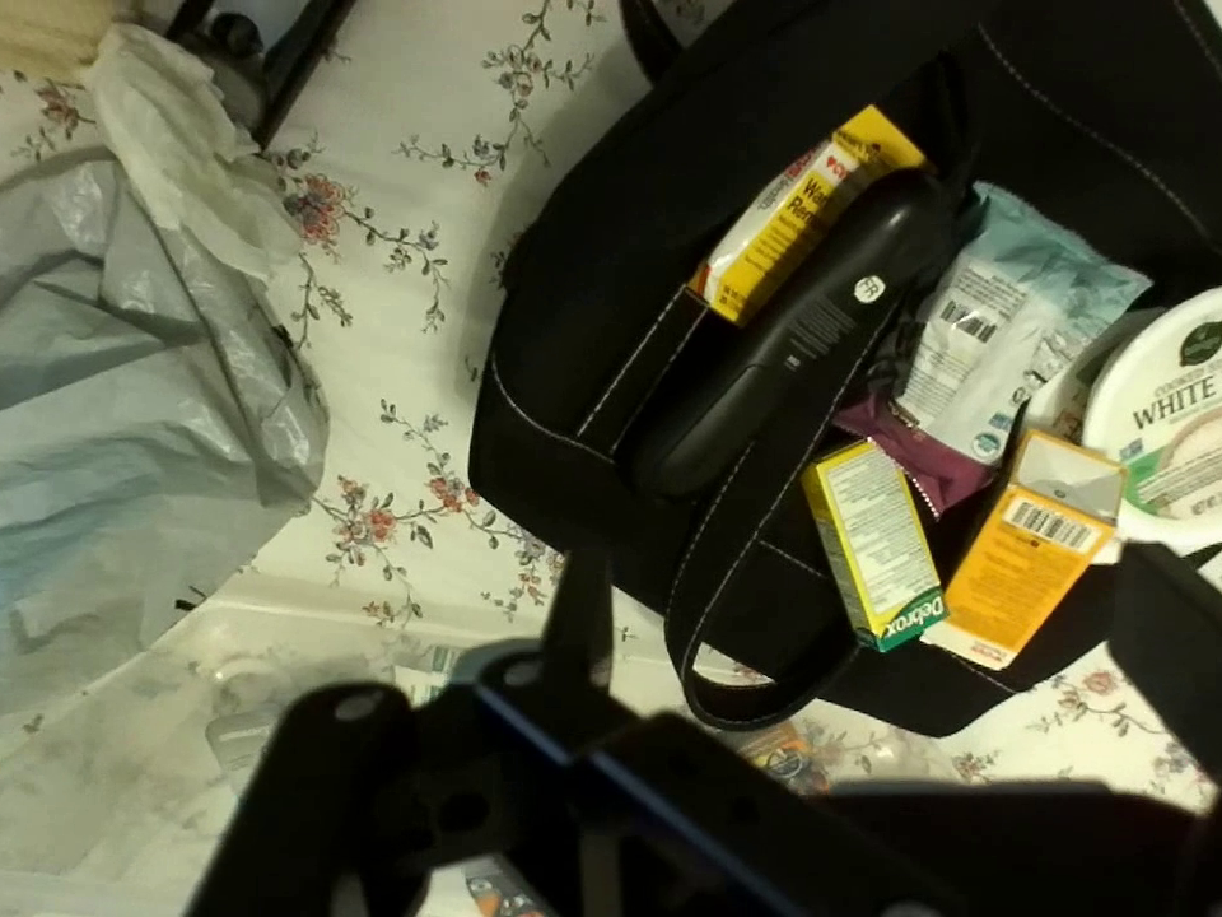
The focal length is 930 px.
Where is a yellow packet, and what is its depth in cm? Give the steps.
Location: (807, 223)
Edge pixels: (704, 301), (897, 130)
Apparent size = √((897 − 704)² + (301 − 130)²) = 258 px
Actual size ≈ 11.9 cm
Depth = focal length × actual size ÷ apparent size = 930 × 11.9 ÷ 258 = 42.9 cm
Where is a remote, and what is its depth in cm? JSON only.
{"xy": [793, 339], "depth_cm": 40.9}
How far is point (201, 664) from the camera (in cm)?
59.2
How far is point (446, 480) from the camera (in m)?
0.55
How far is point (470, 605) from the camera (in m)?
0.58
